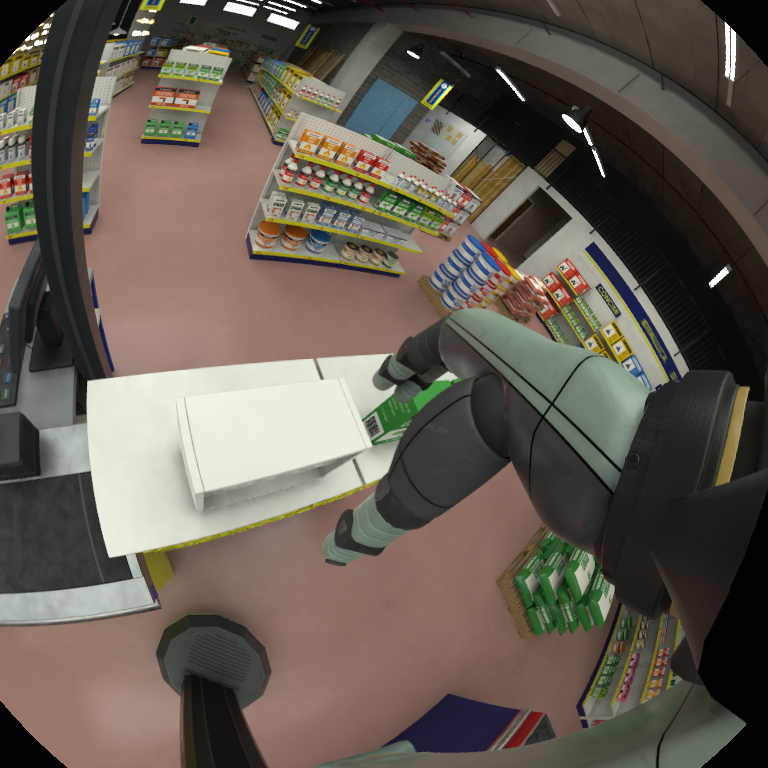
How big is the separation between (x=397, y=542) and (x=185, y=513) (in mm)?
1820

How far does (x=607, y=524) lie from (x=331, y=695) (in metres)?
2.17

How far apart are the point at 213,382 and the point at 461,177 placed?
11357 millimetres

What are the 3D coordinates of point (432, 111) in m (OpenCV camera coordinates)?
(2.017, -11.333, 8.715)

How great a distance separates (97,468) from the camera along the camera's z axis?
1.222ft

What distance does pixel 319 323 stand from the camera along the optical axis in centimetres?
262.2

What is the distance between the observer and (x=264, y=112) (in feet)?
16.34

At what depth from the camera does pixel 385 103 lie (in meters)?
7.99

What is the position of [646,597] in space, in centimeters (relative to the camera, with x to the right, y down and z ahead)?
(5.3, 4.3, 3.2)

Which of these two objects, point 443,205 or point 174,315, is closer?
point 174,315

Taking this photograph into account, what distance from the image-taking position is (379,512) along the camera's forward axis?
0.385 ft

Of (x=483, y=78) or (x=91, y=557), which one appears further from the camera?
(x=483, y=78)

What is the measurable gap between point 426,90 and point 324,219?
38.524 feet

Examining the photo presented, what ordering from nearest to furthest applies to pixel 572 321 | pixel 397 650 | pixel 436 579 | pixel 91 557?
pixel 91 557
pixel 397 650
pixel 436 579
pixel 572 321

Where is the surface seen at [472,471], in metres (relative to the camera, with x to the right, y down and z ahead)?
(0.029, 0.028, 0.092)

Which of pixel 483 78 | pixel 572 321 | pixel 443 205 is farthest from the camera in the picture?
pixel 483 78

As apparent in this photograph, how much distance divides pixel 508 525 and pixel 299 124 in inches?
165.77

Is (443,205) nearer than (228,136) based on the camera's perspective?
Yes

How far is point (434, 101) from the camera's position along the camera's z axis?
6.42 meters

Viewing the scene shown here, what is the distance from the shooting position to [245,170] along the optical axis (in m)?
3.32

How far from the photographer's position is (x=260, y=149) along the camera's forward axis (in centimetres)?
394.2

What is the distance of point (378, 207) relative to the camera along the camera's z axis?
2.60 metres

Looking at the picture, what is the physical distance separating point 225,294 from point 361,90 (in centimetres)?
1127.2
